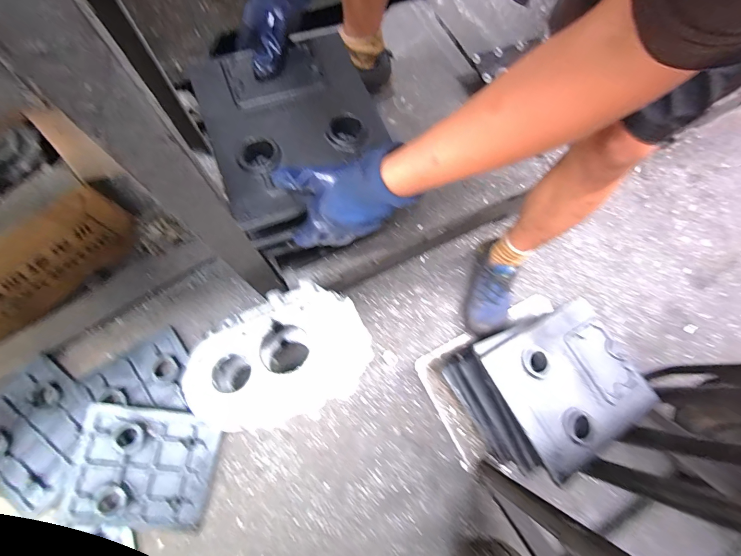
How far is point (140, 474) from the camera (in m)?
0.64
